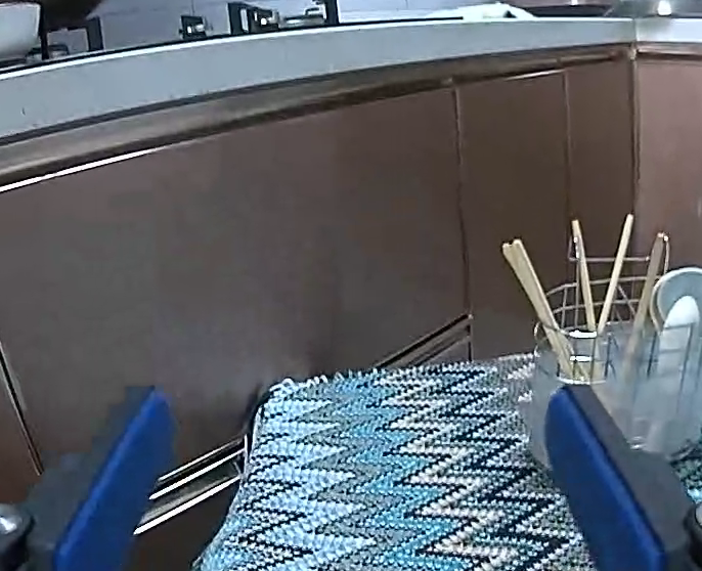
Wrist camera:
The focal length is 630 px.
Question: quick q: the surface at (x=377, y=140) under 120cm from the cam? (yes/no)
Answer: yes

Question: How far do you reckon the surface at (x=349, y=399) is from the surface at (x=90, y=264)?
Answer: The vector from the surface at (x=349, y=399) to the surface at (x=90, y=264) has a length of 27.1cm.

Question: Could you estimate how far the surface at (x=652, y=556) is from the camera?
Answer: In camera coordinates, the surface at (x=652, y=556) has a depth of 7.9cm.

